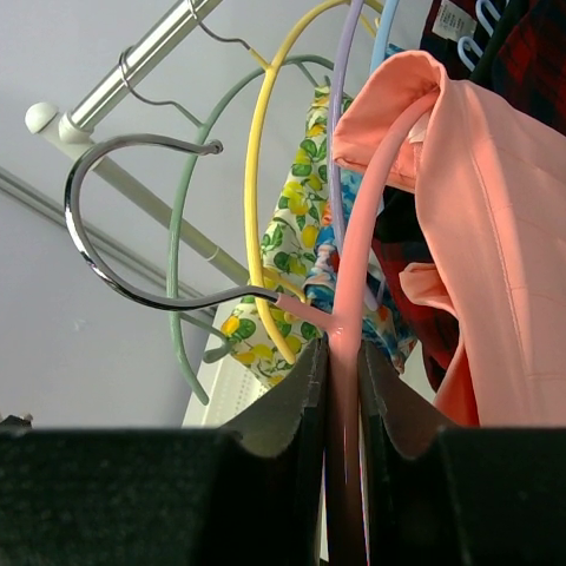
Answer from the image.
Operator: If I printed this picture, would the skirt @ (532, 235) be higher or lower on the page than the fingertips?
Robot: higher
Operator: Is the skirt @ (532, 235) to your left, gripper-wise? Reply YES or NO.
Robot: NO
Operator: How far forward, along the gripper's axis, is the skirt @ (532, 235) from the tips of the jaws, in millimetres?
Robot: 63
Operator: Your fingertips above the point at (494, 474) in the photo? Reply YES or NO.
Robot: YES
